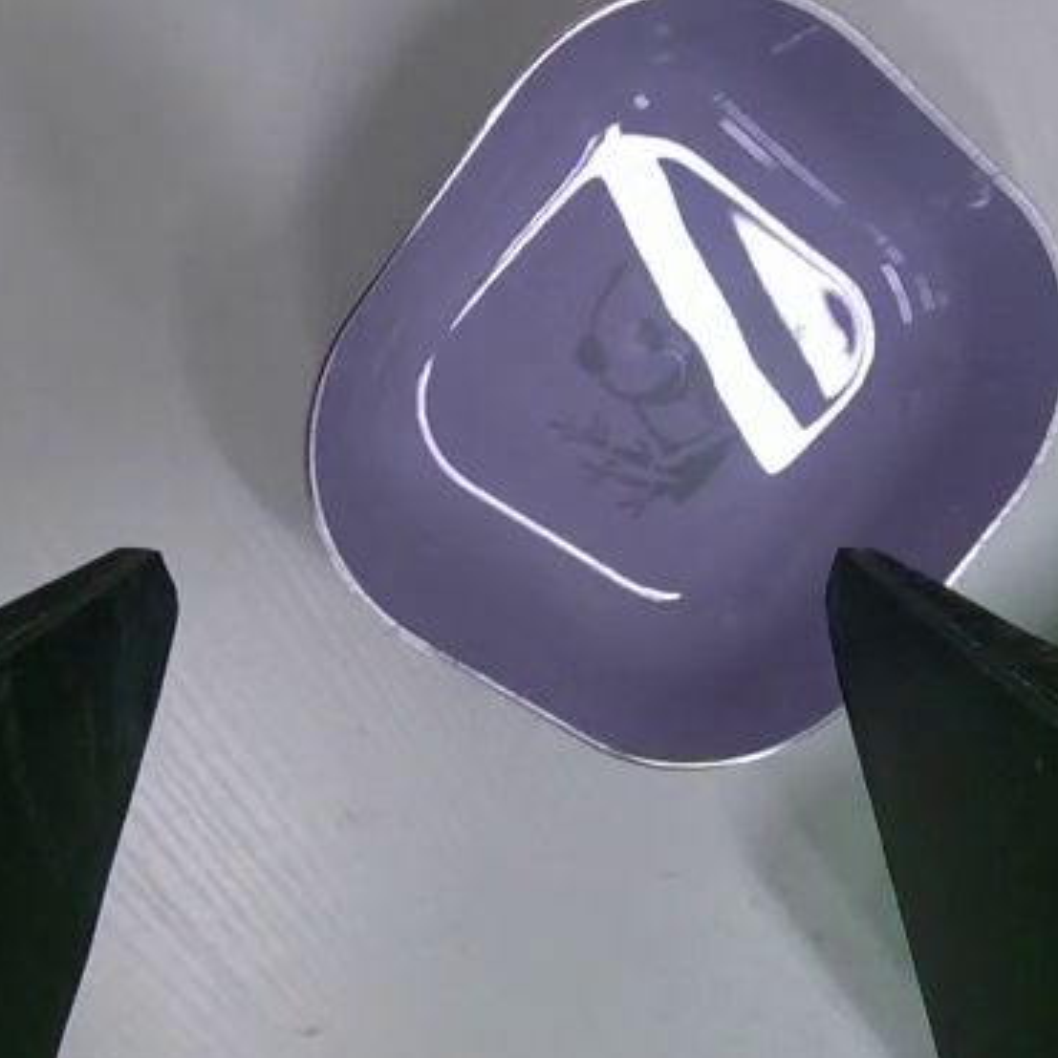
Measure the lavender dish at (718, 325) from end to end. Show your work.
Physical size ≈ 14.4 cm
Opposite edges: (477, 675), (914, 92)
Apparent size = √((914 − 477)² + (675 − 92)²) = 729 px
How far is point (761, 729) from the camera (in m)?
0.256
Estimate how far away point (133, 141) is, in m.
0.215
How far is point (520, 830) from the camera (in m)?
0.282
